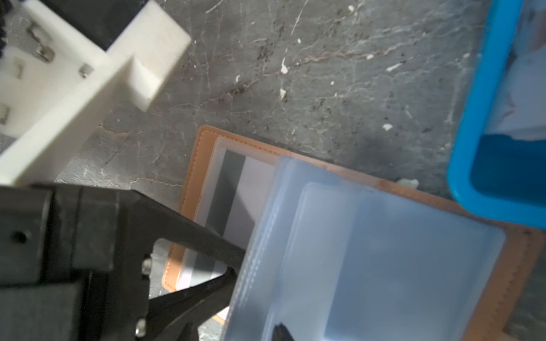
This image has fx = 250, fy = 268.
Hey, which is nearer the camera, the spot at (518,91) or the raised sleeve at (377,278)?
the spot at (518,91)
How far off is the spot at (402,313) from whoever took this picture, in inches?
4.7in
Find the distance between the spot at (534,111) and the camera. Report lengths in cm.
9.5cm
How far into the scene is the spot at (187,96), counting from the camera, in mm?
166mm
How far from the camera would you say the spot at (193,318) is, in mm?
106mm
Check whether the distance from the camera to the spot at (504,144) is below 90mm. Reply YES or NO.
NO
